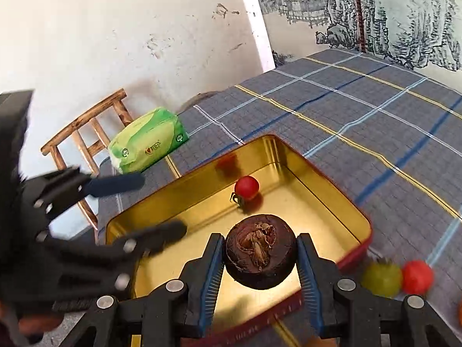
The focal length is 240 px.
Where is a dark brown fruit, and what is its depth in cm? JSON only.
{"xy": [260, 251], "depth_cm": 10.6}
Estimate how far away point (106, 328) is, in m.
0.050
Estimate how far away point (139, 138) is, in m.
0.356
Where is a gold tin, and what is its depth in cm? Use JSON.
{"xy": [339, 203], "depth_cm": 21.6}
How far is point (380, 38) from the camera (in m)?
0.541
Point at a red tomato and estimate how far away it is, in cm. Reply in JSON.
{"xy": [247, 187], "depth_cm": 26.8}
